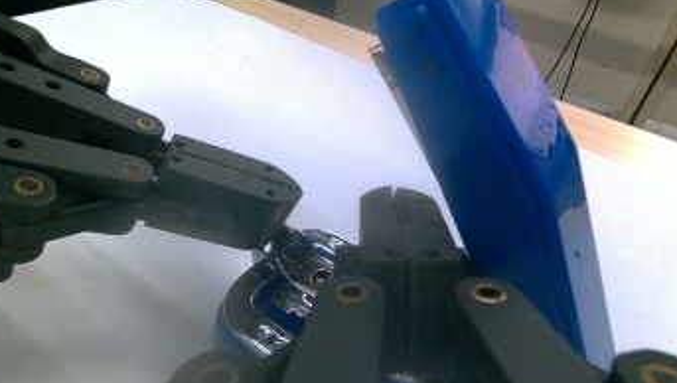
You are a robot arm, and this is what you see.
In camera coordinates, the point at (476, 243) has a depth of 8.0cm.
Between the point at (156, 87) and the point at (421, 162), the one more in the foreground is the point at (421, 162).
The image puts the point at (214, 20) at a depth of 36.7cm.
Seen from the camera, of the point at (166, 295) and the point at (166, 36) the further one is the point at (166, 36).
